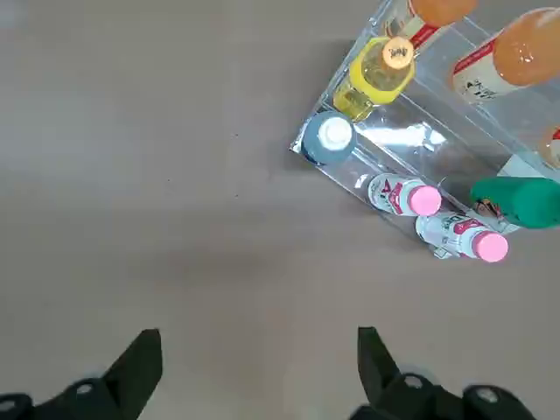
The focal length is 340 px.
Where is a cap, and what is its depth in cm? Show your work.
Position in the image: (491, 245)
Endpoints: (472, 246), (507, 246)
Span in pixels = 507 − 472 = 35 px
Actual span ≈ 4.3 cm
Depth = focal length × actual span ÷ span in pixels = 340 × 4.3 ÷ 35 = 41.8 cm
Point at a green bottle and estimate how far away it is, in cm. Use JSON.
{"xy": [528, 201], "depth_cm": 40.7}
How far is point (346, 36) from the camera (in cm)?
60.1
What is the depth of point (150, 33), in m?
0.610
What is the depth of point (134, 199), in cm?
64.8
